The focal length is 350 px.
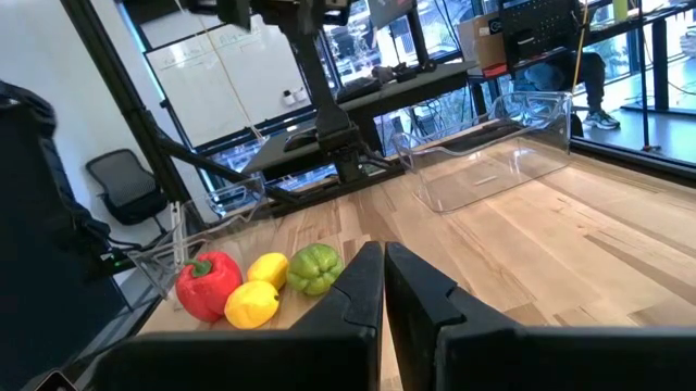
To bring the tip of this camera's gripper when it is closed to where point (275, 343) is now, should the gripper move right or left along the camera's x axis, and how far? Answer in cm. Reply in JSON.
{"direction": "left", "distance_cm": 1.8}

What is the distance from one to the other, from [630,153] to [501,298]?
332 mm

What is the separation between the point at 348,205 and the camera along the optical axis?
70.1cm

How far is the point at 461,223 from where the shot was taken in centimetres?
49.4

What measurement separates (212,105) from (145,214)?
133.0 cm

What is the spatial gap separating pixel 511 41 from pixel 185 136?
110.33 inches

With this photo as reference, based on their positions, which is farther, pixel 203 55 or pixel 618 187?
pixel 203 55

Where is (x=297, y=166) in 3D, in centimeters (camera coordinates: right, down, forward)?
(-17.3, -9.4, 108.4)

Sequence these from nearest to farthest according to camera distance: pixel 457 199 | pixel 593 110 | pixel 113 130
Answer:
pixel 457 199 → pixel 593 110 → pixel 113 130

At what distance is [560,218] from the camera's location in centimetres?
42.5

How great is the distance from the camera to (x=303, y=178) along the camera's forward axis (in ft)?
3.600

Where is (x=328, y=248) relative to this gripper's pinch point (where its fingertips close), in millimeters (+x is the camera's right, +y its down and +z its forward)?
(-42, 45, 338)

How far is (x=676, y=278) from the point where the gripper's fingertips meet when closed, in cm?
32.0

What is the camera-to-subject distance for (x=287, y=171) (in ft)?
3.570

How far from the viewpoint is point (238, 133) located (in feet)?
10.939

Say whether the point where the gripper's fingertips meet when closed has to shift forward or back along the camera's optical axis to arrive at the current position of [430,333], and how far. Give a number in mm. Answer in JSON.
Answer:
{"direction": "back", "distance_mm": 46}

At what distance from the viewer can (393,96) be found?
109.3cm

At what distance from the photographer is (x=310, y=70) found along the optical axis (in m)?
0.708

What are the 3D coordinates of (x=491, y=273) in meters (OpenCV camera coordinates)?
(0.146, 0.081, 0.376)

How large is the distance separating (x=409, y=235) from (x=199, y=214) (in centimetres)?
46.8

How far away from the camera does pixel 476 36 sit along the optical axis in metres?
2.072

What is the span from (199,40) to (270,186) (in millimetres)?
2874

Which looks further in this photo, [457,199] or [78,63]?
[78,63]

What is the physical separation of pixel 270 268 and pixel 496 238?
0.947 ft

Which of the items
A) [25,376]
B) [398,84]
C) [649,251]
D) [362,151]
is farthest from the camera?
[25,376]

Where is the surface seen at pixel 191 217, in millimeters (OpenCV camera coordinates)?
(-339, 42, 737)
